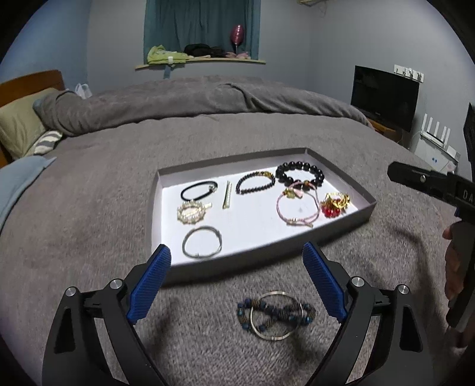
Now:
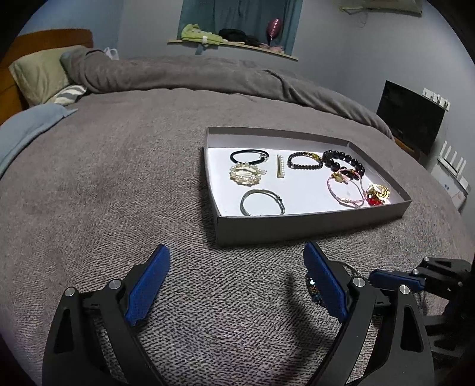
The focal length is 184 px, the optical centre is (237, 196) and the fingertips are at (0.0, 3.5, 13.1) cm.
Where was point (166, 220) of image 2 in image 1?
[125, 266]
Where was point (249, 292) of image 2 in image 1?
[181, 323]
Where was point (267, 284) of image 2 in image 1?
[196, 317]
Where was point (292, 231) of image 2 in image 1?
[224, 267]
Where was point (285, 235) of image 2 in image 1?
[218, 271]
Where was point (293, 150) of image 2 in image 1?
[245, 171]
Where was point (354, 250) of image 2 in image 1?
[295, 275]
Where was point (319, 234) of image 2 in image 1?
[254, 265]
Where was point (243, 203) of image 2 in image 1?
[185, 243]
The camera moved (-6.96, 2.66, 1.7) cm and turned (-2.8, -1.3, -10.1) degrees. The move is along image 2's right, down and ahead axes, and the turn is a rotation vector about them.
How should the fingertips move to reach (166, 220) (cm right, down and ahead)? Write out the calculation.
In image 1: (125, 266)
Lens distortion: too large to triangulate
Estimated depth: about 15.8 cm
Right of the camera: about -6.5 cm
Down from the camera: about 2.2 cm
From the fingertips = (right, down, depth) - fingertips = (-6.5, 2.2, 15.8) - (0.0, 3.5, 13.1) = (-6.5, -1.3, 2.7) cm
Between the fingers? no
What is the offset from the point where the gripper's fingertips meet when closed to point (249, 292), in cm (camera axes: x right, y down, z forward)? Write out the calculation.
In image 1: (181, 323)
Lens distortion: too large to triangulate
Estimated depth: about 11.3 cm
Right of the camera: about 0.8 cm
Down from the camera: about 6.5 cm
From the fingertips = (right, down, depth) - fingertips = (0.8, 6.5, 11.3) - (0.0, 3.5, 13.1) = (0.8, 3.0, -1.8) cm
Between the fingers? no
